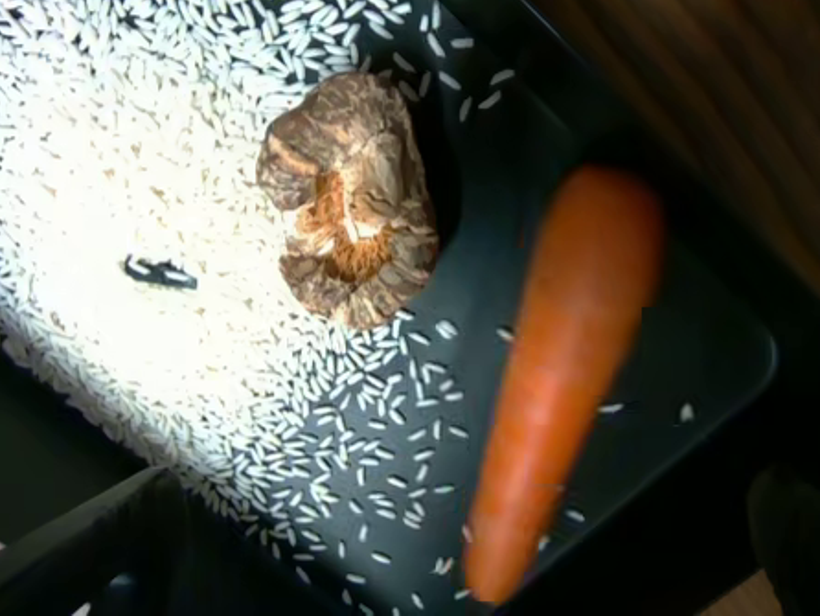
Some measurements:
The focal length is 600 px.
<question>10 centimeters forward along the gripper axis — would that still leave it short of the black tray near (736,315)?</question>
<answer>No.</answer>
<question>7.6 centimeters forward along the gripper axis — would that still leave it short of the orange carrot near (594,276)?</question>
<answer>No.</answer>
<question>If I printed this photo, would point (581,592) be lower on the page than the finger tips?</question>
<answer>Yes.</answer>
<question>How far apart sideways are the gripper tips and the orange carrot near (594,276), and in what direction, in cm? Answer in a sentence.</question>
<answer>Relative to the jaws, the side-to-side position of the orange carrot near (594,276) is 3.0 centimeters to the right.</answer>
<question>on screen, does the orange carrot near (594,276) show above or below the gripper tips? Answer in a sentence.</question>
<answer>The orange carrot near (594,276) appears above the gripper tips in the photo.</answer>
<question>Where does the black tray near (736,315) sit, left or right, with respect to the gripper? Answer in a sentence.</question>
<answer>To reach the black tray near (736,315), the hand has to go right.</answer>
